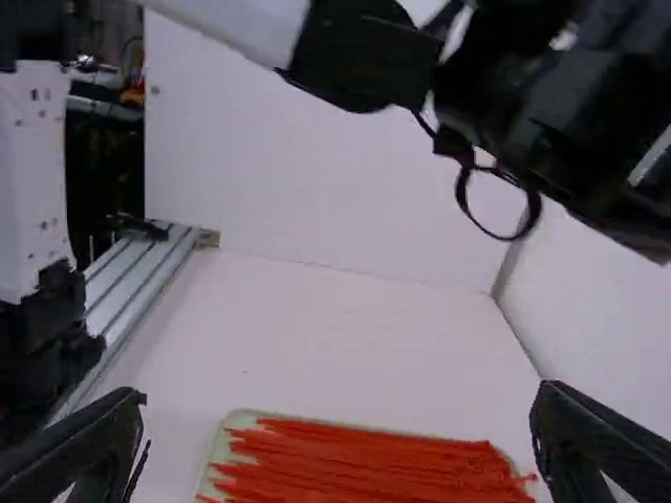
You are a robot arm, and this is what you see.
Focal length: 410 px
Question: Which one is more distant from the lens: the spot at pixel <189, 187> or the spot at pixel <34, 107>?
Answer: the spot at pixel <189, 187>

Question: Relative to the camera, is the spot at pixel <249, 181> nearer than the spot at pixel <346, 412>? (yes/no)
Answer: no

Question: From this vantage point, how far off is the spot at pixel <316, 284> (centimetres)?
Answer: about 81.6 centimeters

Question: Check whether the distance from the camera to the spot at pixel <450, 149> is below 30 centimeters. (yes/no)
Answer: yes

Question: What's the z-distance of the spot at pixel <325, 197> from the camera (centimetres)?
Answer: about 82.3 centimeters

